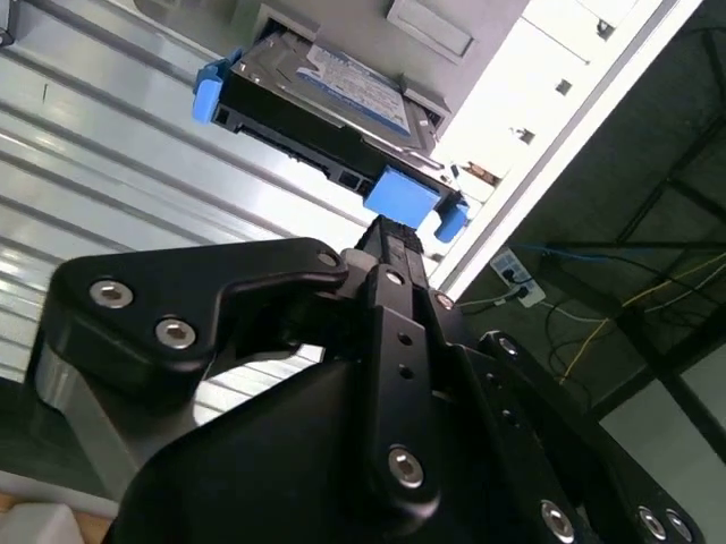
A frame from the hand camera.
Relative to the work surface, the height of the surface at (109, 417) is 28.6cm.
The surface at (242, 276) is 25.2cm above the work surface.
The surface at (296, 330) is 24.5cm above the work surface.
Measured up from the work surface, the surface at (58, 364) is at 27.7cm.
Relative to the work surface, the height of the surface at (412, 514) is 29.7cm.
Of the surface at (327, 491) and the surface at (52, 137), the surface at (327, 491) is higher.
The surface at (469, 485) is 28.7cm above the work surface.
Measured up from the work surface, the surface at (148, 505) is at 30.0cm.
